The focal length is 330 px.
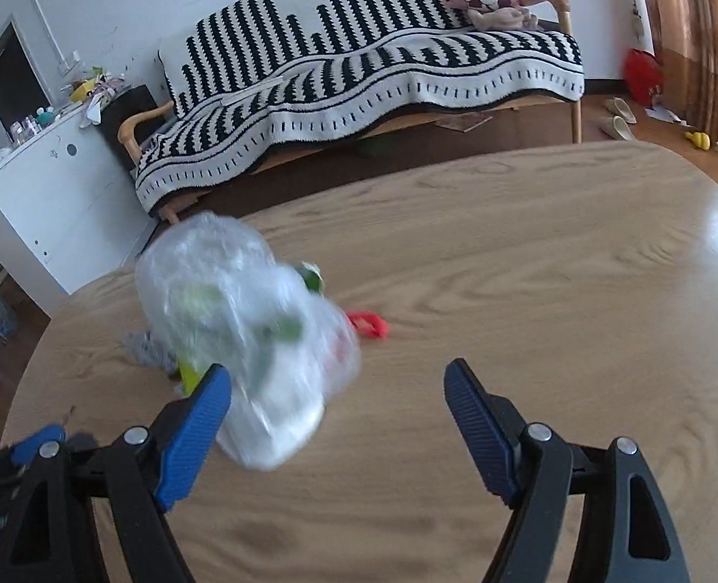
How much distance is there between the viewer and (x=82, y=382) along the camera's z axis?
1.039 ft

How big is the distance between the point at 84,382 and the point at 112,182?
1.528 metres

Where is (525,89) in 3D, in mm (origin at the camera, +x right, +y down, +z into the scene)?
(530, -619, 799)

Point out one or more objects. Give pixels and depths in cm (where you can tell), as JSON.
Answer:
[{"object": "oval pale-wood table", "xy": [526, 263], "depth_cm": 25.6}, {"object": "crumpled clear plastic bag", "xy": [229, 306]}]

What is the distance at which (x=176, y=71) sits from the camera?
115.6cm

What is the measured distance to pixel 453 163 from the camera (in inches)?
15.11

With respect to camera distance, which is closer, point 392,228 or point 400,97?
point 392,228

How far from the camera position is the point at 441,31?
1045 mm

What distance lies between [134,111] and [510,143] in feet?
5.929

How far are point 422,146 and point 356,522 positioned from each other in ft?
4.789

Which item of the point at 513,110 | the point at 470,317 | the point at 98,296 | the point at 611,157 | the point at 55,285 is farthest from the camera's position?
the point at 513,110

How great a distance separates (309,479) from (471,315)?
16.4cm

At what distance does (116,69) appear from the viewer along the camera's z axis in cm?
116.5

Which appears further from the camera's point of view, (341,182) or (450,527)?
(341,182)

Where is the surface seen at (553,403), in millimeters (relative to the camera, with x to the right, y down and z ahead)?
(125, 72, 179)

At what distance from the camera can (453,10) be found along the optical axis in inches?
39.25

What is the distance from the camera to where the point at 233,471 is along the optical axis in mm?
206

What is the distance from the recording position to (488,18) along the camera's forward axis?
88.1 cm
